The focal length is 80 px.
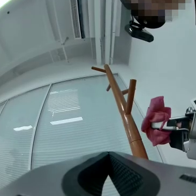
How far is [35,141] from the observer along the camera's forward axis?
570 mm

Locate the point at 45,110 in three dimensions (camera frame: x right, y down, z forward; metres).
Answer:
(-0.572, 0.112, 0.814)

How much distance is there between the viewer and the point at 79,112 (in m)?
0.76

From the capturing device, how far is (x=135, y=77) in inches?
44.77

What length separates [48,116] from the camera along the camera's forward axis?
2.460 ft

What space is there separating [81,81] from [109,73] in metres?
0.78

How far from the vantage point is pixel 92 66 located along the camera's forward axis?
56.02 inches

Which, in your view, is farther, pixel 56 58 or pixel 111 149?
pixel 56 58

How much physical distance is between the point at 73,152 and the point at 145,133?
592mm

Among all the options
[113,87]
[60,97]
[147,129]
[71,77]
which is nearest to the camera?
[147,129]

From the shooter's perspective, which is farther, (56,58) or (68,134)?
(56,58)

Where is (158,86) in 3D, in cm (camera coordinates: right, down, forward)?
(65.6, -15.2, 75.3)

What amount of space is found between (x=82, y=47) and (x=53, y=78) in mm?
967

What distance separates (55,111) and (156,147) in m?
0.99

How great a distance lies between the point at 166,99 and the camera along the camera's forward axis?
0.65m

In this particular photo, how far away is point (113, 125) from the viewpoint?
63.8cm

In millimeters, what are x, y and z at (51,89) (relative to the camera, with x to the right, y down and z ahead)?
(-643, -137, 1068)

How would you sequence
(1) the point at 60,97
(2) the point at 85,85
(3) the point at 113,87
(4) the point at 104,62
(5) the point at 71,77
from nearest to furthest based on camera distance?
1. (3) the point at 113,87
2. (1) the point at 60,97
3. (2) the point at 85,85
4. (5) the point at 71,77
5. (4) the point at 104,62

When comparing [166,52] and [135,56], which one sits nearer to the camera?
[166,52]

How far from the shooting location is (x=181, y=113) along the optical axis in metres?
0.47

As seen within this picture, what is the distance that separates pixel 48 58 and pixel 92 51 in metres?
1.01

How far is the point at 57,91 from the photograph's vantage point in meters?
1.02

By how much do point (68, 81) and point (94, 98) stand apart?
1.753 feet
